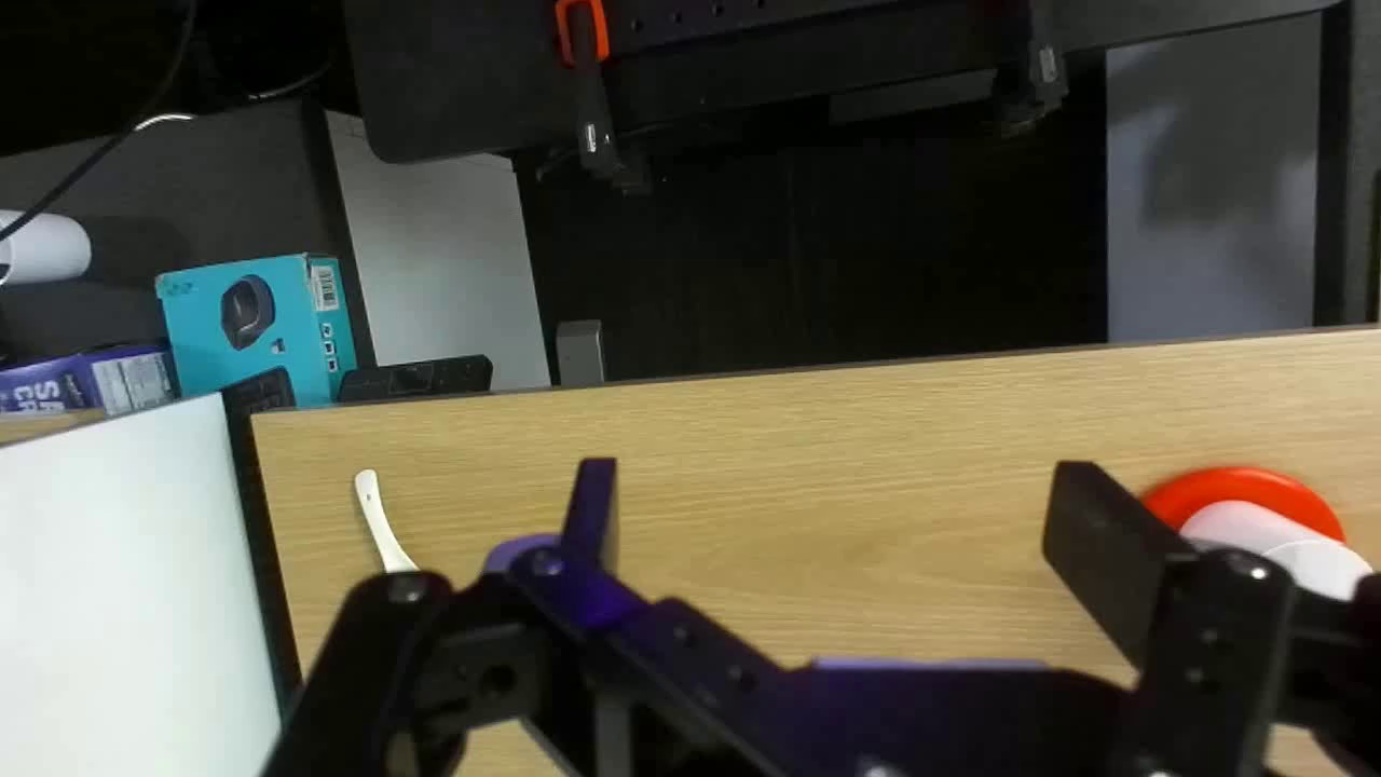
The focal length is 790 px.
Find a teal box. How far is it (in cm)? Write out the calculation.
Location: (256, 319)
Edges: (171, 348), (349, 324)
Size in the image = √((349 − 171)² + (348 − 324)²) = 180 px
Real size ≈ 17.7 cm
Distance = focal length × real size ÷ size in the image = 790 × 17.7 ÷ 180 = 77.7 cm
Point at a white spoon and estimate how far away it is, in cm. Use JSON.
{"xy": [367, 481], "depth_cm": 62.0}
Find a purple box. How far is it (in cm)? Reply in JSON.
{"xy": [117, 379], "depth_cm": 77.4}
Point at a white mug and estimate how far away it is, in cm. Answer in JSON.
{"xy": [45, 251], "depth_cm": 82.0}
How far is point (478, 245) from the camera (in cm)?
116.5
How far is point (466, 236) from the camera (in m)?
1.130
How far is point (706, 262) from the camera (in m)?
1.291
